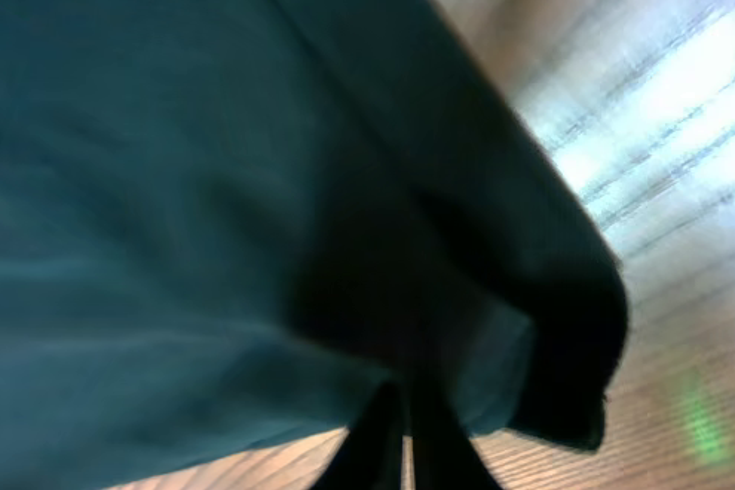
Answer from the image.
Q1. Find the offset of the dark fabric at (250, 192) from the fingertip point, expressed in the gripper frame. Give it in cm. Use a full sentence.
A1. The end effector reaches the dark fabric at (250, 192) with its fingertips after moving 3.3 cm left, 3.6 cm up and 2.4 cm forward.

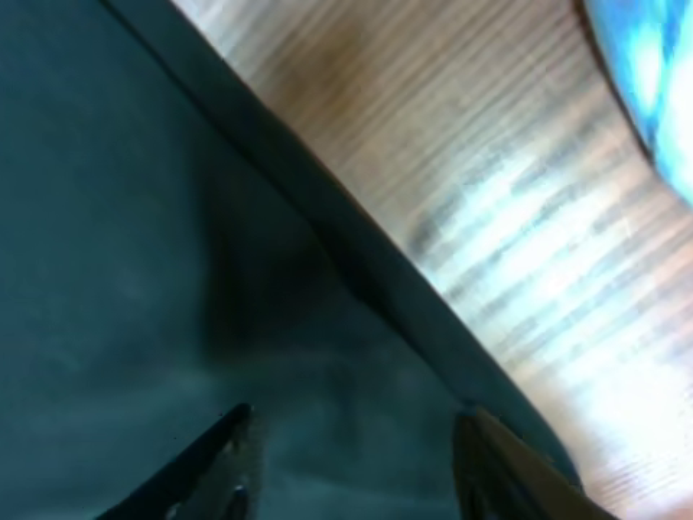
Q2. Find the offset of the dark fabric at (153, 280) from the fingertip point, expressed in the gripper frame. Give it in cm. Use a full sentence.
A2. The end effector reaches the dark fabric at (153, 280) with its fingertips after moving 5.3 cm left, 1.5 cm up and 3.6 cm forward.

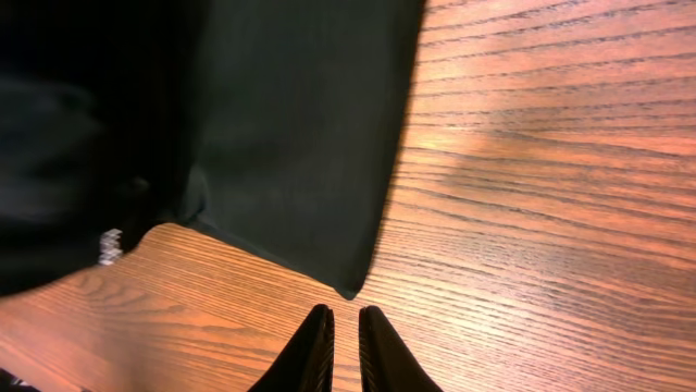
Q3. Find the offset of the black cloth at (201, 114) from the fingertip point, expressed in the gripper frame. Give it in cm. Use a full sentence.
A3. The end effector reaches the black cloth at (201, 114) with its fingertips after moving 9.4 cm left, 2.3 cm up and 15.8 cm forward.

